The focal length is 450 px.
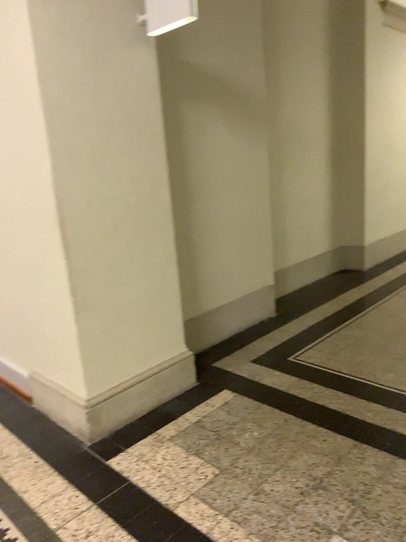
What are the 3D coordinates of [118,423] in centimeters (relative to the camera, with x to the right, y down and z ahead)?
(-50, 90, 264)

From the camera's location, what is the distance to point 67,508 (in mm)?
2035

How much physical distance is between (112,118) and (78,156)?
0.30 m

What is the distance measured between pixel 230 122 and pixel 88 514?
2.85 m

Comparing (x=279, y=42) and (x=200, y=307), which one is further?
(x=279, y=42)

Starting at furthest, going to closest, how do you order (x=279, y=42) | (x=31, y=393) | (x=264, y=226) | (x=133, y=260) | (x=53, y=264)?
(x=279, y=42)
(x=264, y=226)
(x=31, y=393)
(x=133, y=260)
(x=53, y=264)

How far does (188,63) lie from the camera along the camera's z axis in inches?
126

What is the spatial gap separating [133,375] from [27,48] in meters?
1.82

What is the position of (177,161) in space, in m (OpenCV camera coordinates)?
(-0.19, -0.78, 3.25)

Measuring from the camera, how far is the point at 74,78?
225 cm

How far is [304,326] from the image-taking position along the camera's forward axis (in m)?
3.91

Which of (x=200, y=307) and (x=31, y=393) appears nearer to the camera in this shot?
(x=31, y=393)

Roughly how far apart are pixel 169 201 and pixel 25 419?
1.64m

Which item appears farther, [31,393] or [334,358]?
[334,358]

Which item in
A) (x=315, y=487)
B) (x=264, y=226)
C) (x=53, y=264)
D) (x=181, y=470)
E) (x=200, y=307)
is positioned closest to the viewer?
(x=315, y=487)

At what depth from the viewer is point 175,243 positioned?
10.9ft

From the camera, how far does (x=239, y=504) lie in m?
1.98

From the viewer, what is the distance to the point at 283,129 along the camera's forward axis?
4535 mm

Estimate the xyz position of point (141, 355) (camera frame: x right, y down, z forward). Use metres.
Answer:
(-0.38, 0.53, 2.78)

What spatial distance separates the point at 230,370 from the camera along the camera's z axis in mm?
3236

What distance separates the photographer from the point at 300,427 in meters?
2.50

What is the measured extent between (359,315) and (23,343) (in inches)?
112

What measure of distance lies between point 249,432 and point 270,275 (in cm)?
199
